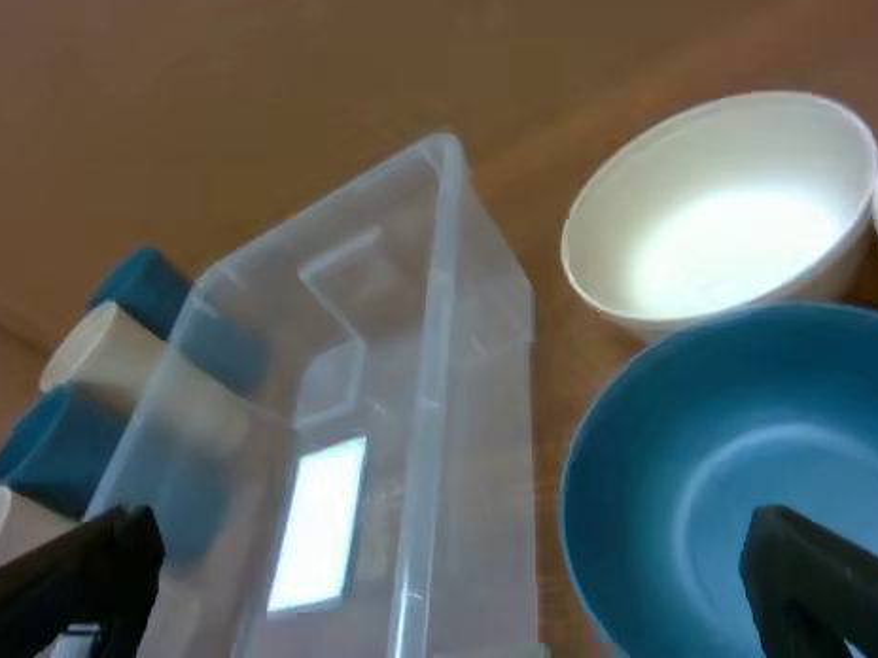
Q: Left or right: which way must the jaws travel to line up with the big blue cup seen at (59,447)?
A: From what I can see, left.
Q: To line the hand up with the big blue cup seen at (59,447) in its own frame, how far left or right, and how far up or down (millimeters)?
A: You'd move 278 millimeters to the left and 198 millimeters down.
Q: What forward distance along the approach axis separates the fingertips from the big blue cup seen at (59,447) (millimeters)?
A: Around 286 millimeters forward.
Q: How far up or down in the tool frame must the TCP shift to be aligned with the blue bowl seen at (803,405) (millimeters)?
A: The TCP, moving up or down in gripper coordinates to center on the blue bowl seen at (803,405), needs to go 88 millimeters down.
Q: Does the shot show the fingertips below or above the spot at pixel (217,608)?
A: In the shot, the fingertips are above the spot at pixel (217,608).
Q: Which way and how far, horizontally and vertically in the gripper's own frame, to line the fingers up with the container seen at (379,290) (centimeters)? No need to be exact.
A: In the gripper frame, pointing the fingers straight at the container seen at (379,290) calls for a shift of 6 centimeters to the left and 12 centimeters down.
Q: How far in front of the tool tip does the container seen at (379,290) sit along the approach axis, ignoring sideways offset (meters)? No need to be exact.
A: Still 0.40 meters.
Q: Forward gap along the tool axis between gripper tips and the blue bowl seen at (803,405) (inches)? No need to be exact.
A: 7 inches.
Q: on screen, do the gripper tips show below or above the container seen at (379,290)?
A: The gripper tips appear below the container seen at (379,290) in the 2D image.
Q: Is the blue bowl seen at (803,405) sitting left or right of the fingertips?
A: It's right for the blue bowl seen at (803,405).
